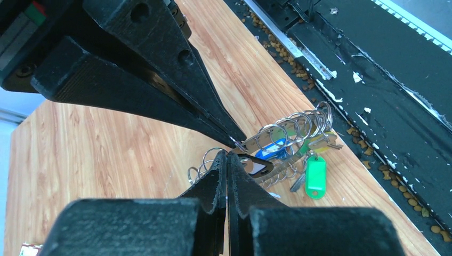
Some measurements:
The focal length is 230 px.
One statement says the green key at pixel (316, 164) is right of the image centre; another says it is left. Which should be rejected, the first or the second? the second
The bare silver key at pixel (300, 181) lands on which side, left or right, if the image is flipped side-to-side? left
